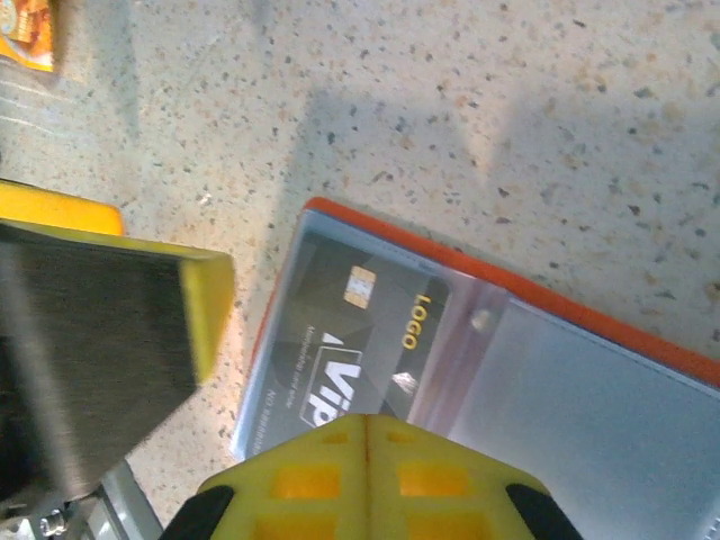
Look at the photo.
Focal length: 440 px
Question: What depth would a depth sensor at the camera report for the point at (430, 280)? Tell me briefly.
Answer: 12.8 cm from the camera.

Question: What is the distance between the camera and the point at (650, 356)? Tell me briefly.
Answer: Its depth is about 9.8 cm.

Question: Which is nearer to the camera, would you say: the point at (8, 408) or the point at (189, 207)? Tell me briefly.
Answer: Closer: the point at (8, 408)

Question: How far is the point at (8, 408) located from the point at (430, 280)? Tell me briefly.
Answer: About 10.2 cm apart.

Question: From this vantage point, how far off is the point at (549, 36)? Tell me briefly.
Answer: The camera is 11.2 cm from the point at (549, 36).

Question: What distance separates the point at (682, 263) from the camera? Tell me briefly.
Answer: The point at (682, 263) sits about 9.5 cm away.

